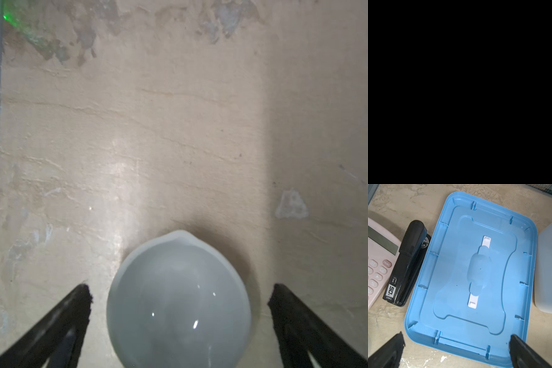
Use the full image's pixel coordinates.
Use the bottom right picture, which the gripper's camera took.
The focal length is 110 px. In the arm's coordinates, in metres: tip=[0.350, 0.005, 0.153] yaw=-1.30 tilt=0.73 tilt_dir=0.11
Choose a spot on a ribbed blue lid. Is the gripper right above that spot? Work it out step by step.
Ribbed blue lid: pixel (471, 279)
Where the gripper would land: (445, 323)
Error right in the picture ~ 0.057 m
Error up in the picture ~ 0.087 m
Picture right, in the arm's axes = (cos(yaw), sin(yaw)) = (cos(-1.30), sin(-1.30)) = (0.267, -0.964)
Picture up, in the arm's axes = (-sin(yaw), cos(yaw)) = (0.964, 0.267)
Move = error right * picture right + error up * picture up = 0.057 * (0.267, -0.964) + 0.087 * (0.964, 0.267) = (0.099, -0.032) m
New position = tip + move = (0.350, 0.005) + (0.099, -0.032) = (0.449, -0.027) m
Distance to move = sqrt(0.099**2 + (-0.032)**2) = 0.104 m
Lined up (within 0.02 m)? 0.104 >= 0.02, so no
